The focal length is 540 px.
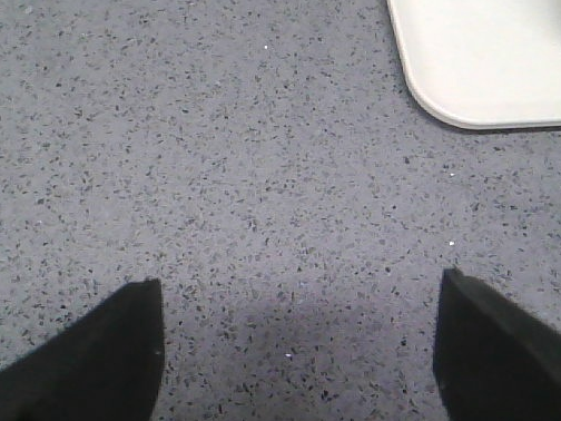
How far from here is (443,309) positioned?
0.112 m

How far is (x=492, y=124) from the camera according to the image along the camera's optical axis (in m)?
0.275

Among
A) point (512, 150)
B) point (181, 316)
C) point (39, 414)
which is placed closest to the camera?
point (39, 414)

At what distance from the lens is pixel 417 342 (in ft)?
0.771

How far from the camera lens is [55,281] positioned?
236mm

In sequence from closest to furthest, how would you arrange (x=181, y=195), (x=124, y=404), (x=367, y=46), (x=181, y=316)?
(x=124, y=404), (x=181, y=316), (x=181, y=195), (x=367, y=46)

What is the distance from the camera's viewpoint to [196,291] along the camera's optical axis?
238 mm

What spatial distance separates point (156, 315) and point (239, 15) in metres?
0.232

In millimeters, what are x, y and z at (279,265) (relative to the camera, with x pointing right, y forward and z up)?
(0, 245, -25)

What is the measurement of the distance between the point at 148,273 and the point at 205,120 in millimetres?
82

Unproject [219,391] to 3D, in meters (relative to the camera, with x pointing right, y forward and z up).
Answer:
(-0.024, 0.222, -0.072)

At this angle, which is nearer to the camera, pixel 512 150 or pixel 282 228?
pixel 282 228

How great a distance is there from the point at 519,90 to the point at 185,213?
192mm

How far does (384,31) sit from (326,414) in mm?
206

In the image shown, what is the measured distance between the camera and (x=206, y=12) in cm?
30.4

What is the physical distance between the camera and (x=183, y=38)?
0.295m

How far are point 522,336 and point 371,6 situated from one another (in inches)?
10.57

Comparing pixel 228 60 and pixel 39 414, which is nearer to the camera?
pixel 39 414

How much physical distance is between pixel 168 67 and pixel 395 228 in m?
0.144

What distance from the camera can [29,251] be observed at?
24.1 centimetres

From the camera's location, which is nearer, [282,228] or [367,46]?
[282,228]

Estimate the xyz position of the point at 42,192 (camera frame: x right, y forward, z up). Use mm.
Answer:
(-107, 252, 9)

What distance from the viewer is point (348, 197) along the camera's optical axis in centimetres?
26.2
